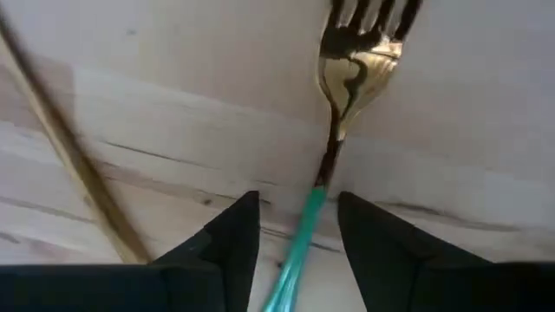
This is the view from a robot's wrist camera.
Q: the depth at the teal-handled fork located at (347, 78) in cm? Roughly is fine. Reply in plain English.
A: The teal-handled fork located at (347, 78) sits 9 cm from the camera.
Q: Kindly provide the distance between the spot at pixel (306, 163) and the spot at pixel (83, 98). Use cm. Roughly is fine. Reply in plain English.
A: Taking depth into account, the spot at pixel (306, 163) and the spot at pixel (83, 98) are 9 cm apart.
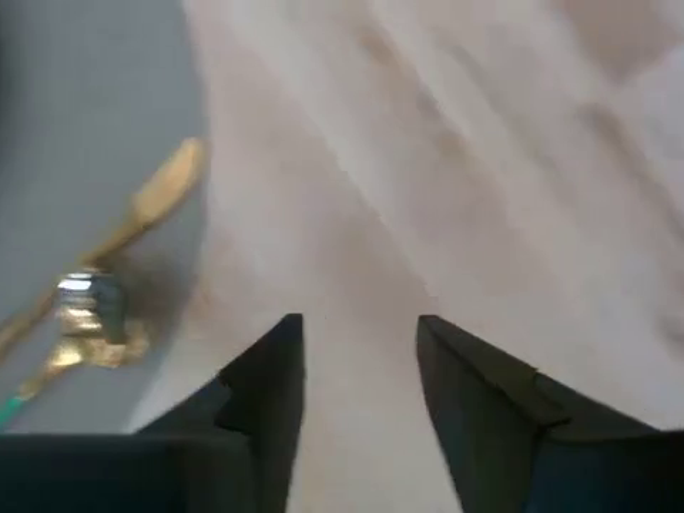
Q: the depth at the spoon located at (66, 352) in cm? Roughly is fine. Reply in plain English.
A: The spoon located at (66, 352) sits 20 cm from the camera.
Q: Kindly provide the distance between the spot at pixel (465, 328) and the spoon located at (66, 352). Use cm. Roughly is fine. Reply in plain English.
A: Taking depth into account, the spot at pixel (465, 328) and the spoon located at (66, 352) are 17 cm apart.
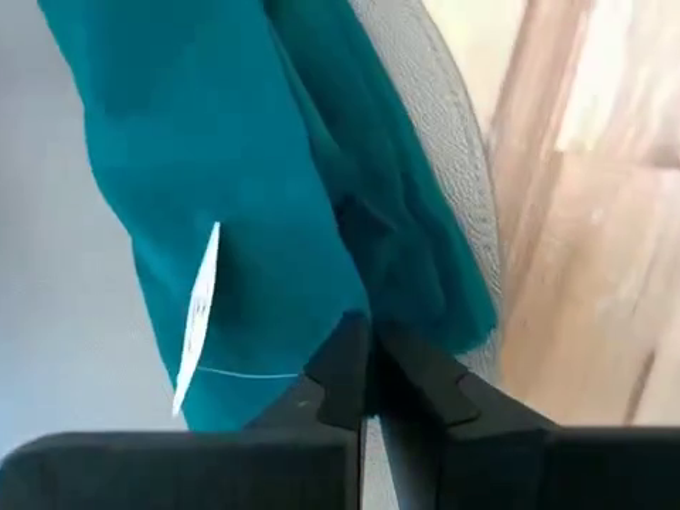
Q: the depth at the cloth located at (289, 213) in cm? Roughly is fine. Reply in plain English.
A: The cloth located at (289, 213) sits 14 cm from the camera.
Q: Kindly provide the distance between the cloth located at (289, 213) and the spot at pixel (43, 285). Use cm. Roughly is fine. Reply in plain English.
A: Taking depth into account, the cloth located at (289, 213) and the spot at pixel (43, 285) are 15 cm apart.
